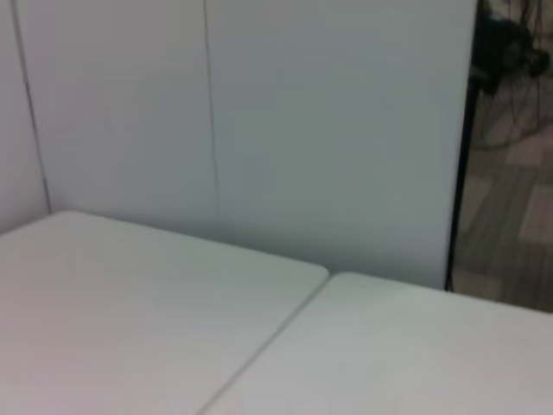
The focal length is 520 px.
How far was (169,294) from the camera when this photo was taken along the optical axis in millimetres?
735

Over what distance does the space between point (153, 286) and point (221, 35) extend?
37.5 cm

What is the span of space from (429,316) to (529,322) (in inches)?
4.53

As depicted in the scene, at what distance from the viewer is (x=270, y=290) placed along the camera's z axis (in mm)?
732

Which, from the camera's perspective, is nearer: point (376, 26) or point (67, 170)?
point (376, 26)

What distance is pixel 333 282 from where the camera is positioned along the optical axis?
749 millimetres

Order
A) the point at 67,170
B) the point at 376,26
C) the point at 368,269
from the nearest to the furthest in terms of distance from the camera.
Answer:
the point at 376,26, the point at 368,269, the point at 67,170

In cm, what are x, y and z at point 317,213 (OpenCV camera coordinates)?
(7.2, 0.5, 80.6)

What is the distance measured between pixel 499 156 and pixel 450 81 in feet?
9.028

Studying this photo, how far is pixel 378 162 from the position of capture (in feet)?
2.412

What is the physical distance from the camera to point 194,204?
2.964 feet

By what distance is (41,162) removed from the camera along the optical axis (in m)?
1.017

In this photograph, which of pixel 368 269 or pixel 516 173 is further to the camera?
pixel 516 173

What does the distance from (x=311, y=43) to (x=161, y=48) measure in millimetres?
247

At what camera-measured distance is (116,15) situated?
82.7cm

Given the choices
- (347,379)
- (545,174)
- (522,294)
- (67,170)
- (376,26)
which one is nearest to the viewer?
(347,379)

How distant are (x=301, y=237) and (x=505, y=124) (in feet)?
10.079

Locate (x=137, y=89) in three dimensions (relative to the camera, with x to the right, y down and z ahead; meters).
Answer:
(-0.217, -0.196, 0.863)

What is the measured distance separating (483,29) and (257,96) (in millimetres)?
855

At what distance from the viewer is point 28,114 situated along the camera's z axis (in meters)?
0.974

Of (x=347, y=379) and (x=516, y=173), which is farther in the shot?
(x=516, y=173)

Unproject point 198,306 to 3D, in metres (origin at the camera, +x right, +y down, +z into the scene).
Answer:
(-0.096, 0.129, 0.700)

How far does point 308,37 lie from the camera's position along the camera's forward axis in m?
0.712
